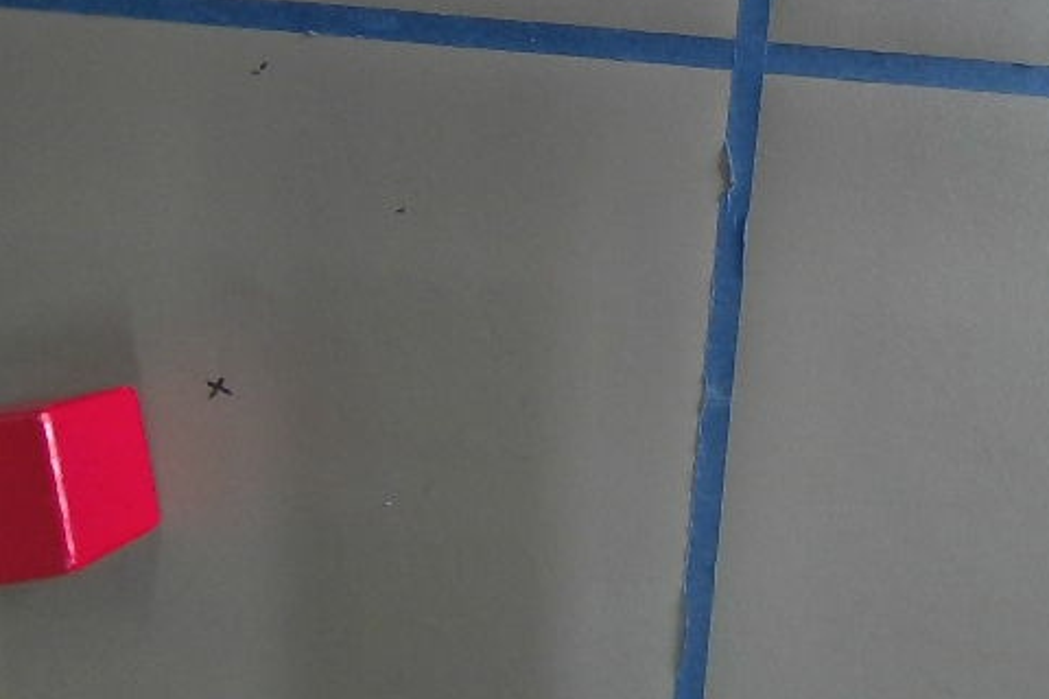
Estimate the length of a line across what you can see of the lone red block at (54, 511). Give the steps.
Real size ≈ 5.0 cm
Edge pixels: (35, 407), (66, 573)
Size in pixels = sqrt((66 - 35)^2 + (573 - 407)^2) = 169 px
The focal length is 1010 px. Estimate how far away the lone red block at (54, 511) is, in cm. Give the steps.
Distance = focal length * real size / size in pixels = 1010 * 5.0 / 169 = 29.9 cm
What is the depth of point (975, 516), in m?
0.34
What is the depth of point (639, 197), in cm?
33.6
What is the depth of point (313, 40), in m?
0.33
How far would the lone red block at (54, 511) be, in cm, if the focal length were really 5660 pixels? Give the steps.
Distance = focal length * real size / size in pixels = 5660 * 5.0 / 169 = 167.5 cm
